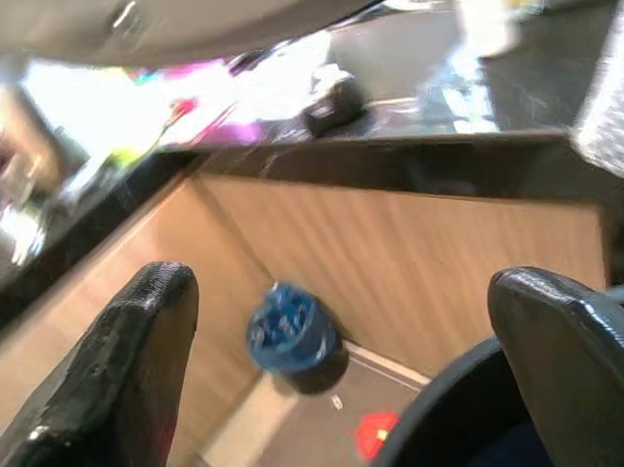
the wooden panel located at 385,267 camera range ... 81.9 cm
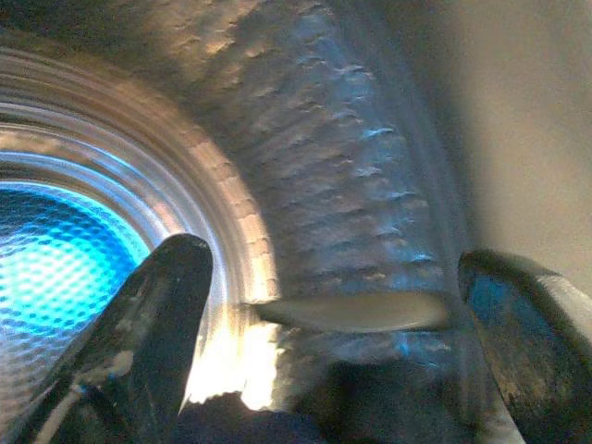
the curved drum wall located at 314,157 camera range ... 43.0 cm
